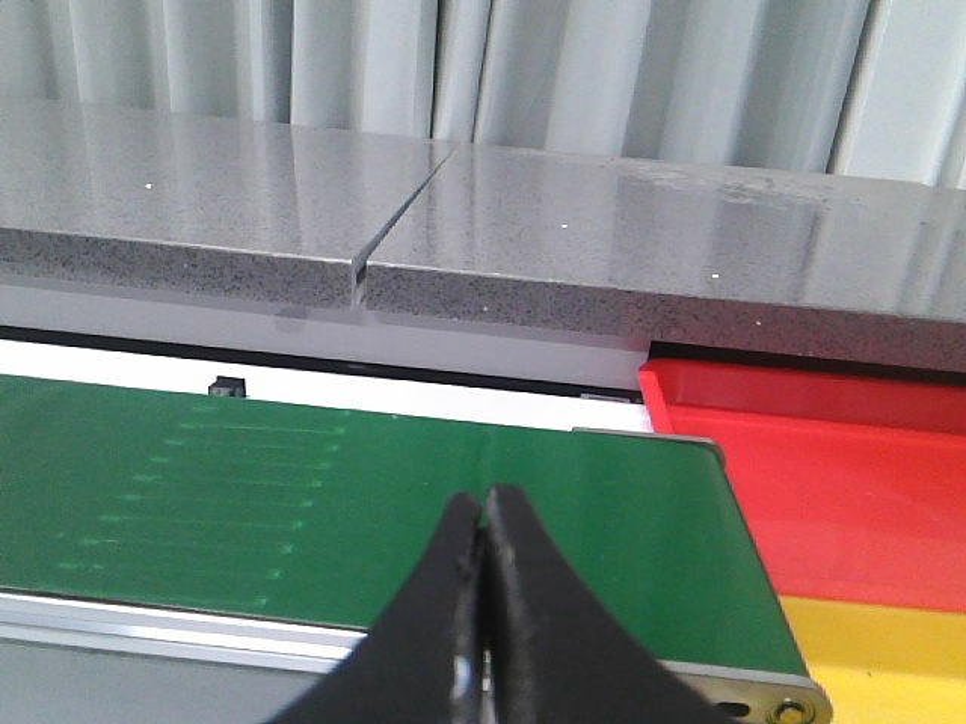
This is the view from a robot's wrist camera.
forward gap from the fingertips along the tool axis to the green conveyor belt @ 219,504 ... 171 mm
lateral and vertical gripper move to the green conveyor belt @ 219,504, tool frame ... 113 mm left, then 102 mm down
